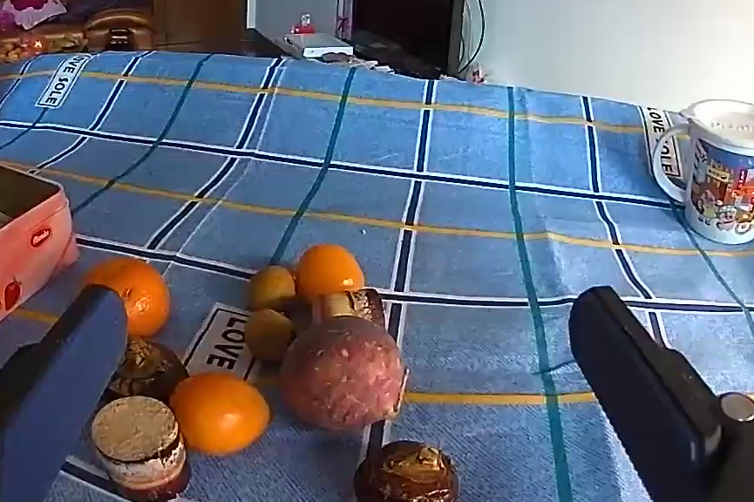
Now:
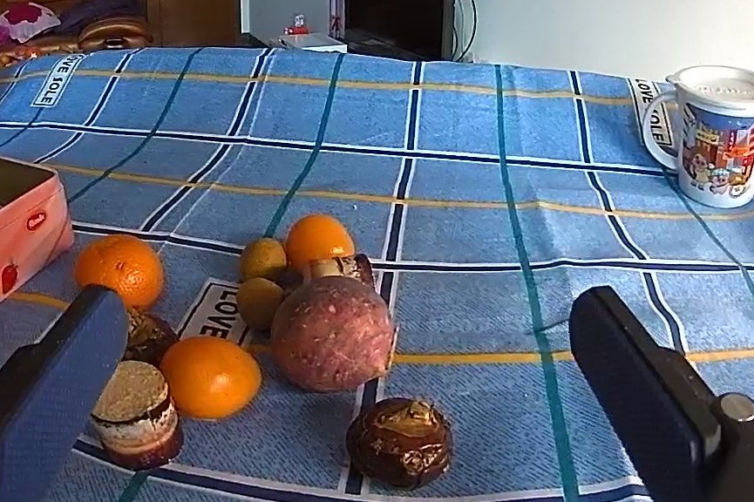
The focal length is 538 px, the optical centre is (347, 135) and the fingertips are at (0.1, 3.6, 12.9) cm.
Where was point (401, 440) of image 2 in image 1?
[409, 486]
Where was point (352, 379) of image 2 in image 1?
[361, 420]
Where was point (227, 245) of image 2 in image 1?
[234, 268]
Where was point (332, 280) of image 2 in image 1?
[344, 321]
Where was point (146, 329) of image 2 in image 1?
[154, 360]
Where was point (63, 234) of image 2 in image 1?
[67, 250]
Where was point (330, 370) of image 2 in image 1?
[340, 412]
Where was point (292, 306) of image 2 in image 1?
[304, 347]
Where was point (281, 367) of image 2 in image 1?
[290, 406]
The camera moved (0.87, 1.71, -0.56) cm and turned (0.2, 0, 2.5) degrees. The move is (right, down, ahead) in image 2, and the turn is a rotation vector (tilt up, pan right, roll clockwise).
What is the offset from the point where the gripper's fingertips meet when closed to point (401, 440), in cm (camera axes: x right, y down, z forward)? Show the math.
In image 1: (409, 486)
Lens distortion: too large to triangulate
Estimated depth ~ 16.3 cm
Right of the camera ~ 1.8 cm
Down from the camera ~ 10.5 cm
Offset = (right, down, depth) - fingertips = (1.8, 10.5, 16.3) - (0.1, 3.6, 12.9) = (1.7, 6.9, 3.4) cm
Between the fingers? no
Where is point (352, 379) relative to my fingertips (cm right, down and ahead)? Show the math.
In image 1: (361, 420)
Lens distortion: too large to triangulate
Estimated depth ~ 19.6 cm
Right of the camera ~ 0.2 cm
Down from the camera ~ 9.6 cm
Offset = (right, down, depth) - fingertips = (0.2, 9.6, 19.6) - (0.1, 3.6, 12.9) = (0.1, 6.0, 6.7) cm
Between the fingers? no
